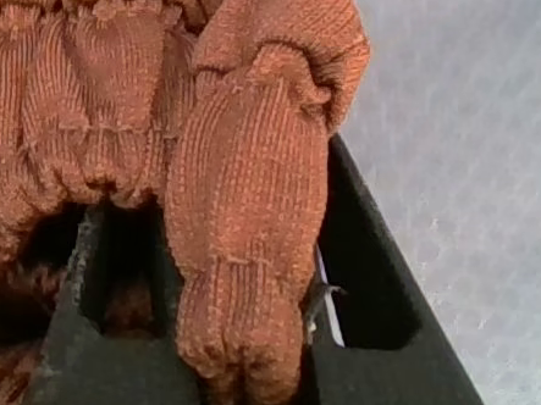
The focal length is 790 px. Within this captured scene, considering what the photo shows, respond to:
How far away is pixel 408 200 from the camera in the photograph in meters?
0.198

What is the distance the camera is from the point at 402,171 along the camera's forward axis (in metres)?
0.194

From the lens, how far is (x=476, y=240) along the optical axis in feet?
0.696

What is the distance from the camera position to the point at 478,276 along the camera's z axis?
0.217 meters

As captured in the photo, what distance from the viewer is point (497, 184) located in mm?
210

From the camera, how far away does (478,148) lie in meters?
0.203

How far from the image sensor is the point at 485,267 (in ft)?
0.712
